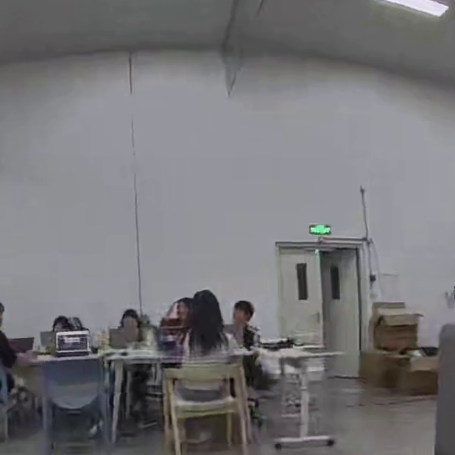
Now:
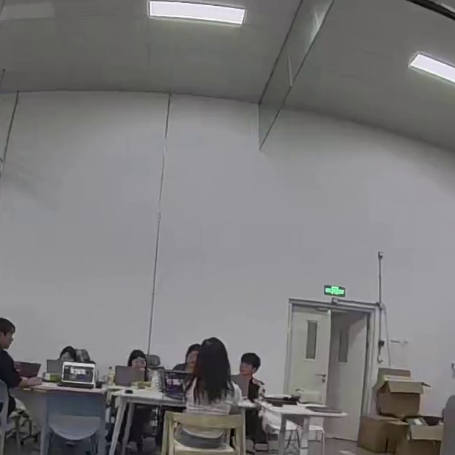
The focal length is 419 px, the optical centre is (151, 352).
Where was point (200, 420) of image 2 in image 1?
[198, 374]
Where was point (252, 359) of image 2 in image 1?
[245, 307]
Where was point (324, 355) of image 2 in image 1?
[316, 295]
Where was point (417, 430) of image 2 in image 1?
[417, 362]
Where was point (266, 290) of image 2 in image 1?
[251, 235]
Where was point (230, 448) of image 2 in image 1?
[231, 397]
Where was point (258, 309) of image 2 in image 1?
[245, 256]
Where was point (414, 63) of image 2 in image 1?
out of view
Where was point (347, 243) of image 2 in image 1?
[328, 181]
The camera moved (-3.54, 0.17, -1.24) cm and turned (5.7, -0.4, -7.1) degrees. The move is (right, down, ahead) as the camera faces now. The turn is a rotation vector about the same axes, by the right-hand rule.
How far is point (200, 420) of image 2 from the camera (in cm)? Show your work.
In image 1: (198, 374)
Lens distortion: small
With the camera's turn undone = (198, 374) rotated by (-5.7, 0.4, 7.1) degrees = (196, 422)
Disparity in x = 196 - 200 = -4 px, too small to triangulate
Depth ≈ 283.5 cm
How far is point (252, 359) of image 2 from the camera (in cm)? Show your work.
In image 1: (245, 307)
Lens distortion: small
With the camera's turn undone = (245, 307) rotated by (-5.7, 0.4, 7.1) degrees = (250, 361)
Disparity in x = 250 - 252 = -2 px, too small to triangulate
Depth ≈ 440.1 cm
